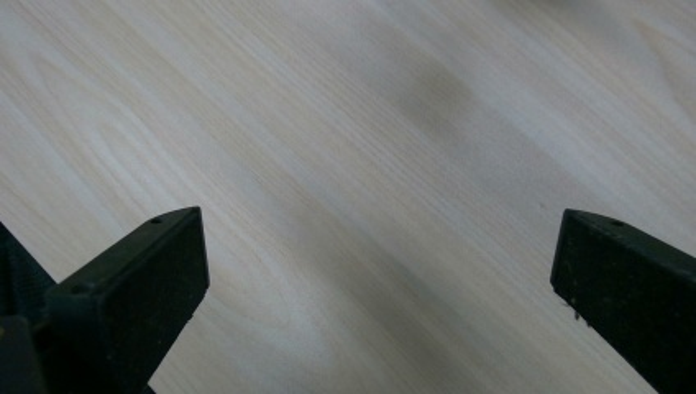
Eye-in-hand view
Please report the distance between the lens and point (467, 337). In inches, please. I'd estimate 5.7 inches.
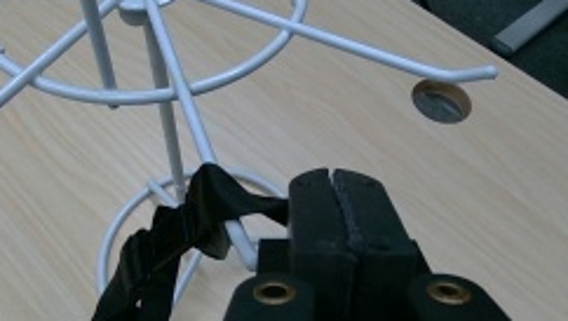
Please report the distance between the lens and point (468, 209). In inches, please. I'd estimate 14.2 inches.
